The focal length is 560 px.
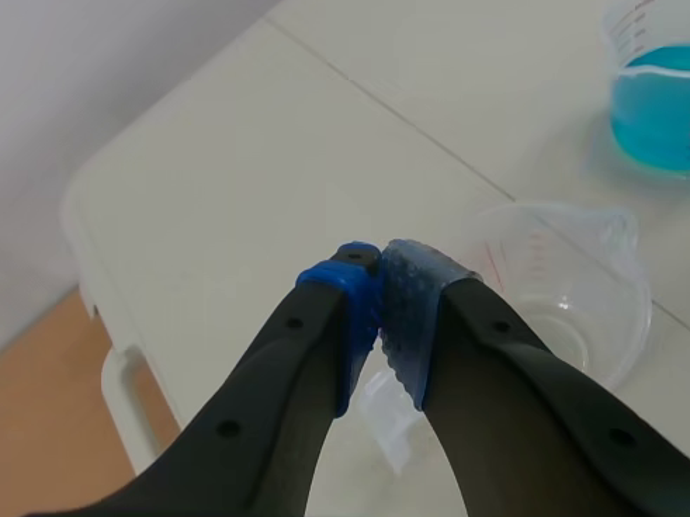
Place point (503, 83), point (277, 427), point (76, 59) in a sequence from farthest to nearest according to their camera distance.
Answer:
1. point (76, 59)
2. point (503, 83)
3. point (277, 427)

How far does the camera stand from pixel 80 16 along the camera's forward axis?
0.571m

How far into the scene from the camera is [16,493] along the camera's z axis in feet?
2.093

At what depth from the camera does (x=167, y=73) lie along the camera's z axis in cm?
66.8

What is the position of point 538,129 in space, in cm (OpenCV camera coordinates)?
(12.8, -8.5, 36.6)

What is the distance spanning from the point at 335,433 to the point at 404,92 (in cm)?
25.6

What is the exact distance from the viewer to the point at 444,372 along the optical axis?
3.76 inches

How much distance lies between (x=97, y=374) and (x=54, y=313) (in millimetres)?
142

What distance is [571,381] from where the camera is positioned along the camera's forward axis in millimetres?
70

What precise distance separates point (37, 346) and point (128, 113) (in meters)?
0.344

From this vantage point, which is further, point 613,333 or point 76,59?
point 76,59

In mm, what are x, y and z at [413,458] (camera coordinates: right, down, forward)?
(36, 106, 295)

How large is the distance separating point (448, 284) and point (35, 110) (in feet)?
2.112

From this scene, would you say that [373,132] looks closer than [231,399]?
No

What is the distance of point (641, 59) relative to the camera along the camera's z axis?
334 millimetres

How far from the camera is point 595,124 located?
0.354 m

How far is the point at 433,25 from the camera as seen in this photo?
446 mm

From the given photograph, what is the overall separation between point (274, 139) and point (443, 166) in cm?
14.6

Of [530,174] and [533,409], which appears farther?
[530,174]

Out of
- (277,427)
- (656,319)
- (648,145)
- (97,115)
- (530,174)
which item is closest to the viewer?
(277,427)

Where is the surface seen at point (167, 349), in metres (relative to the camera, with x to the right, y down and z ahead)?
(-0.123, 0.063, 0.382)

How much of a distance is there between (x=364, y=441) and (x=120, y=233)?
27.5cm

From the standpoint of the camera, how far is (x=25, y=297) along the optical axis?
73.6cm
